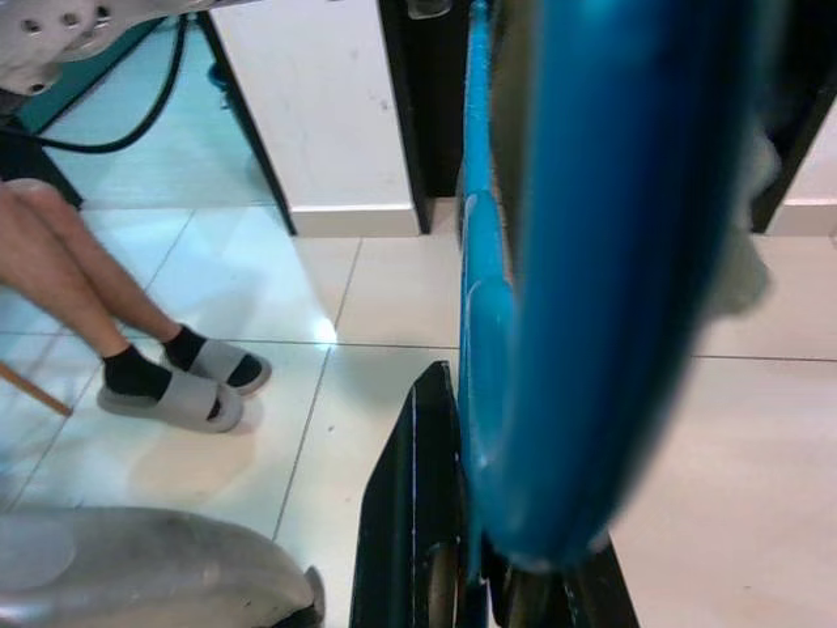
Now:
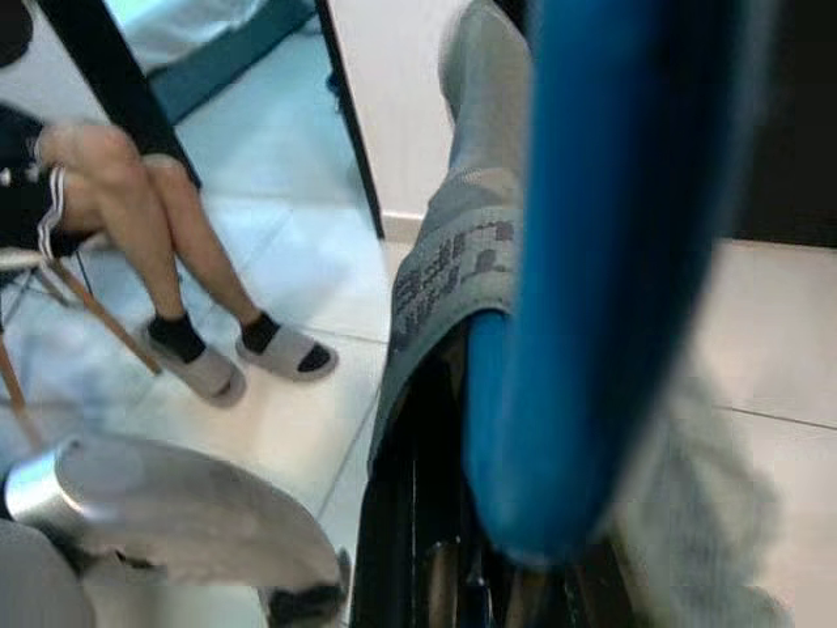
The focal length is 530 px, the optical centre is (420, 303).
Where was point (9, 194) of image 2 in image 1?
out of view
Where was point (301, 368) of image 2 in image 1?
[233, 382]
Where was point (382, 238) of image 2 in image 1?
[295, 235]
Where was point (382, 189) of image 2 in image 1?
[287, 184]
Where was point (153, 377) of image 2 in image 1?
[63, 419]
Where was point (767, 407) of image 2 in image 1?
hidden
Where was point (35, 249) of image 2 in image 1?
out of view
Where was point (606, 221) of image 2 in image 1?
on the gripper
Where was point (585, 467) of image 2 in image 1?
moved
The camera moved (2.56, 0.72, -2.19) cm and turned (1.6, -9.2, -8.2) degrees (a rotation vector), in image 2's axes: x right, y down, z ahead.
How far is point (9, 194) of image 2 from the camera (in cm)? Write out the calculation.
In image 1: out of view, so can't triangulate
Depth ≈ 94.0 cm
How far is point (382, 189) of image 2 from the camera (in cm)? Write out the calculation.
In image 1: (287, 184)
Lens distortion: small
With the camera's turn undone = (287, 184) rotated by (-1.6, 9.2, 8.2) degrees = (391, 191)
Disparity in x = 391 − 382 = 9 px, too small to triangulate
Depth ≈ 129.8 cm
